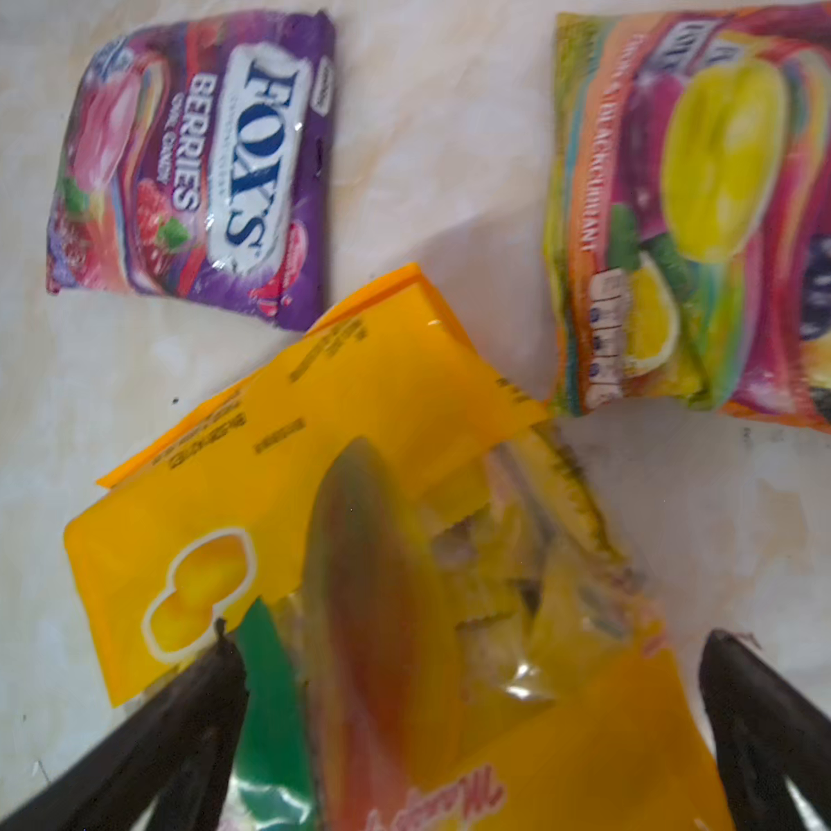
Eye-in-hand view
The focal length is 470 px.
Moving the yellow pouch at 399,431 and the purple pouch at 199,165 only sideways so that one eclipses the other as seen from the camera, which gets eclipsed, the yellow pouch at 399,431 or the purple pouch at 199,165? Format: JSON -> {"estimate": "the purple pouch"}
When the purple pouch at 199,165 is pulled away from the yellow pouch at 399,431, which side of the purple pouch at 199,165 goes last, right or left? Format: JSON -> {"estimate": "right"}
Which way in the image would the purple pouch at 199,165 need to slide to cover the yellow pouch at 399,431, right or left? Format: JSON -> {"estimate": "right"}
In 'the yellow pouch at 399,431 is ___ the camera than the purple pouch at 199,165', which phrase, closer to or farther from, would make the sentence right? Format: JSON -> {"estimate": "closer to"}
Rotating the picture 90 degrees counterclockwise, which would sit farther right, the yellow pouch at 399,431 or the purple pouch at 199,165? Format: JSON -> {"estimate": "the yellow pouch"}
If fog creeps into the image from the top edge, which of the purple pouch at 199,165 or the yellow pouch at 399,431 is swallowed first? Format: JSON -> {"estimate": "the purple pouch"}
